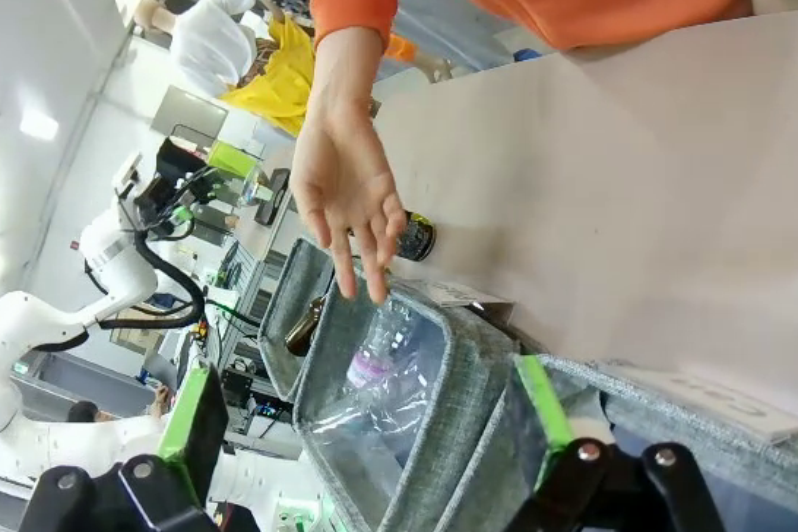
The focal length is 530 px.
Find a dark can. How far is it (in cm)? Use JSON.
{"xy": [423, 228], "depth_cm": 67.5}
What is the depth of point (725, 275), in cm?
29.5
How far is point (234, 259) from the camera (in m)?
2.750
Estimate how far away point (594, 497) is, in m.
0.086
